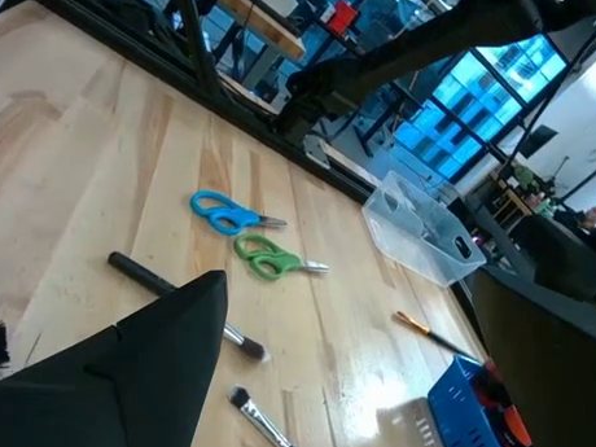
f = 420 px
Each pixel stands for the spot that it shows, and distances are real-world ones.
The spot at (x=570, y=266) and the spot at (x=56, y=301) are 13.3 in apart.
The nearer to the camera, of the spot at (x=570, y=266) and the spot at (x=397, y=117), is the spot at (x=570, y=266).
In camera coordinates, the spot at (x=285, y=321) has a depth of 15.0 in.
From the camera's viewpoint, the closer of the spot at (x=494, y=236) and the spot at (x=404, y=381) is the spot at (x=404, y=381).
